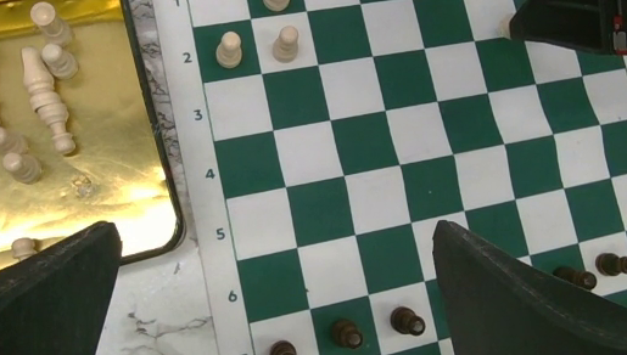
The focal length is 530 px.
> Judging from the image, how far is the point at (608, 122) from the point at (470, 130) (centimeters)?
It's about 10.3 centimeters.
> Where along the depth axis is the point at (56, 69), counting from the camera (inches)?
11.6 inches.
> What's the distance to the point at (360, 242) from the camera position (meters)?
The camera is 0.327 meters from the point at (360, 242).
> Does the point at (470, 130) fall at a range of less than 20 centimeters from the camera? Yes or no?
No.
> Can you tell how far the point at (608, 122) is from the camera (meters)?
Close to 0.368 meters.
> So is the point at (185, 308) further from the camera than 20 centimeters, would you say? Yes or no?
Yes.
